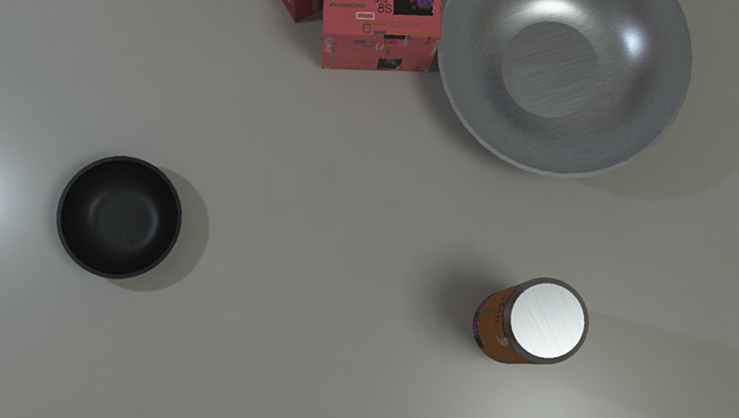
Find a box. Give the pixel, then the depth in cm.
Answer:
(380, 34), 72.6 cm

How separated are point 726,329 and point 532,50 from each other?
251 millimetres

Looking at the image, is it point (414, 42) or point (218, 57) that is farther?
point (218, 57)

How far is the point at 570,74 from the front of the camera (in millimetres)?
817

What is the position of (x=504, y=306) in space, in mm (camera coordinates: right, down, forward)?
(83, 60, 667)

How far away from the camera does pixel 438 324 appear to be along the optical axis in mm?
790

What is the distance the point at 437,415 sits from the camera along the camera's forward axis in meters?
0.78

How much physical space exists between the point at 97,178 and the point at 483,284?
0.949ft

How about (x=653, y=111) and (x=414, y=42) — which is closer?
(x=414, y=42)

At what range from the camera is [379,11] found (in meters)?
0.73

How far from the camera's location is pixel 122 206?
785mm

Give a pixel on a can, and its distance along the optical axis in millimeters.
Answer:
(532, 323), 659 millimeters

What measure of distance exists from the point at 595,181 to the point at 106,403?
0.39m

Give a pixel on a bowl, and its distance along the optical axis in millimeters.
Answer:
(566,78), 816 millimeters

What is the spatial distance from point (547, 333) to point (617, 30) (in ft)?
0.90

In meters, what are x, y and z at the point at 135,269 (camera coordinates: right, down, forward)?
(-0.165, 0.043, 0.764)

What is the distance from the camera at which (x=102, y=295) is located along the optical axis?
0.78 m

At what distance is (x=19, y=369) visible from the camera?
0.77 meters

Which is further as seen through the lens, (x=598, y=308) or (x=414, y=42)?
(x=598, y=308)

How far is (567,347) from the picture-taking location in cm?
65.8
